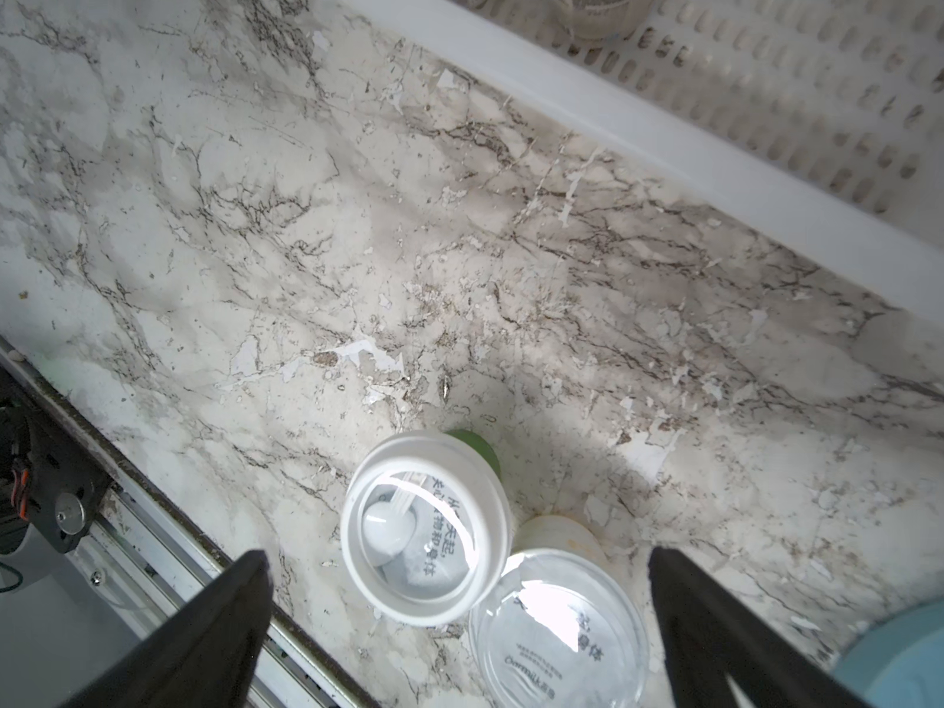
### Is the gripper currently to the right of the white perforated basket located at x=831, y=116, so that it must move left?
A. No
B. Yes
A. No

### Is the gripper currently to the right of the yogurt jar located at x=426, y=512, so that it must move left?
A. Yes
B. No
A. Yes

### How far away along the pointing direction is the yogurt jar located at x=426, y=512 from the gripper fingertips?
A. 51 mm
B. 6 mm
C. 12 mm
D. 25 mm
A. 51 mm

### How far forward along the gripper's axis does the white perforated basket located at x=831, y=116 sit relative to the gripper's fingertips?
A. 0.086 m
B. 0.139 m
B. 0.139 m

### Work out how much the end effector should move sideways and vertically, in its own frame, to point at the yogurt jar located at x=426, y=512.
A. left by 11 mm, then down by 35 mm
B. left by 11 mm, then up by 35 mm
A. left by 11 mm, then down by 35 mm

